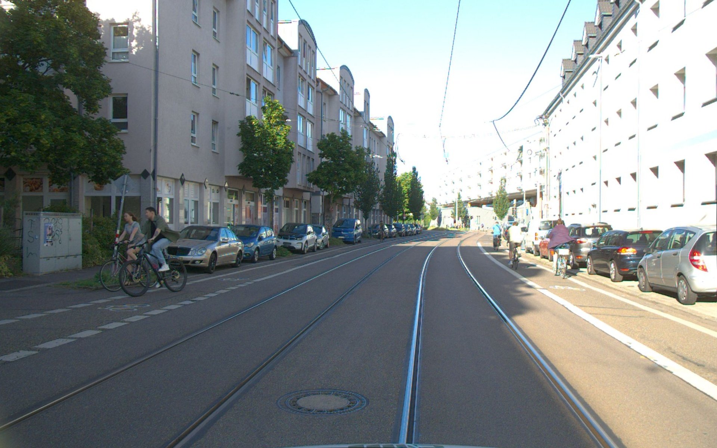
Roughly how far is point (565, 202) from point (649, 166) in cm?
1976

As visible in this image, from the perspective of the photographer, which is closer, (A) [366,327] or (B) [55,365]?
(B) [55,365]

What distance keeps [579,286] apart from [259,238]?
547 inches

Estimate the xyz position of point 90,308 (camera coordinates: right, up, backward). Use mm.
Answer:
(-4828, -1484, -10647)

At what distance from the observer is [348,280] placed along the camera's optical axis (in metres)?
16.1

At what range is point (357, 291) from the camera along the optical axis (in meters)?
13.6

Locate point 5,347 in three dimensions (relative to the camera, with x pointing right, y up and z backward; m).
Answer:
(-4.38, -1.48, -7.36)

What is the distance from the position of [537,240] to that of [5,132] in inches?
977

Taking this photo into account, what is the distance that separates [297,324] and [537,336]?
3.51 m

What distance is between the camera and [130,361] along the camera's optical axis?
668 centimetres

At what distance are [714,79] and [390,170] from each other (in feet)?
178

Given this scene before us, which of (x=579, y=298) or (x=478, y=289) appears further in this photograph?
(x=478, y=289)

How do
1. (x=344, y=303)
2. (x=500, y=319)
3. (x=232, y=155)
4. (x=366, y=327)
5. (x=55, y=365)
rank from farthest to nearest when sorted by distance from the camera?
(x=232, y=155) > (x=344, y=303) > (x=500, y=319) > (x=366, y=327) > (x=55, y=365)

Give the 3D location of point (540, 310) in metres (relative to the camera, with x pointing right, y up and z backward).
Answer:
(3.17, -1.55, -10.84)

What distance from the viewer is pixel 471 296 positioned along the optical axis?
41.7ft

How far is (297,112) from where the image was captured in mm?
42743

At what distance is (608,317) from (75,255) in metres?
14.8

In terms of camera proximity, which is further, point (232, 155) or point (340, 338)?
point (232, 155)

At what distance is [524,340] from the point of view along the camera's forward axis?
320 inches

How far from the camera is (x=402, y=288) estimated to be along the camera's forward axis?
46.9 ft

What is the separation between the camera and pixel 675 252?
12736mm

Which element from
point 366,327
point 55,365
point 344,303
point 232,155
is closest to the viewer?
point 55,365

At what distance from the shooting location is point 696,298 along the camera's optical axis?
12362 millimetres
